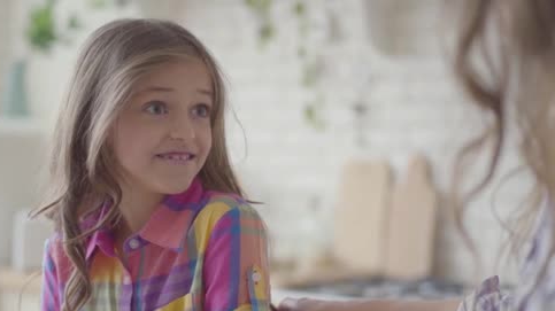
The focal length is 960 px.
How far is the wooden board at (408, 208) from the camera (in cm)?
306.8
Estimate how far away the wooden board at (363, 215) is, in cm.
316.2
